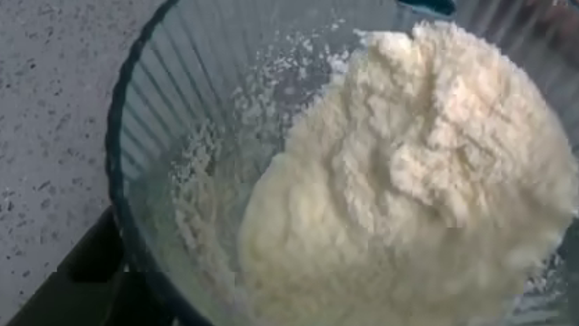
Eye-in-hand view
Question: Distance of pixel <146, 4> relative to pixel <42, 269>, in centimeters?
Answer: about 13.1 cm

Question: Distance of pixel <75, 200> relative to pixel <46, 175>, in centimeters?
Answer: about 1.8 cm

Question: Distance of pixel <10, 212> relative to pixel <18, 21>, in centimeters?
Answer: about 10.0 cm

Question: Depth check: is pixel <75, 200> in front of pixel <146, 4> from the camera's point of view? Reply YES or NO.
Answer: YES

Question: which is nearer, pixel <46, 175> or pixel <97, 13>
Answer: pixel <46, 175>

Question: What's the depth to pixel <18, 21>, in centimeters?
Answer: about 22.4 cm

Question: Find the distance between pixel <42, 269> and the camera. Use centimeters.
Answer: about 17.1 cm

